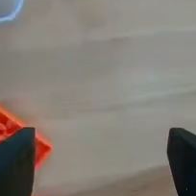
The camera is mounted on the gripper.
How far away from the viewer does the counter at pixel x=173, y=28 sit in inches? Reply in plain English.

From the lens, the counter at pixel x=173, y=28 is about 12.2 inches away.

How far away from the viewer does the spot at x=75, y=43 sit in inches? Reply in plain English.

From the lens, the spot at x=75, y=43 is about 11.4 inches away.

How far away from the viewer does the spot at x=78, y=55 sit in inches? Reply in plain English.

From the lens, the spot at x=78, y=55 is about 11.5 inches away.

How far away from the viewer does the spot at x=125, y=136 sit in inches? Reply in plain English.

From the lens, the spot at x=125, y=136 is about 12.3 inches away.

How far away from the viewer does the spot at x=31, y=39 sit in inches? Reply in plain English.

From the lens, the spot at x=31, y=39 is about 11.0 inches away.

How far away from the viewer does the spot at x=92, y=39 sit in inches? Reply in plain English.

From the lens, the spot at x=92, y=39 is about 11.5 inches away.

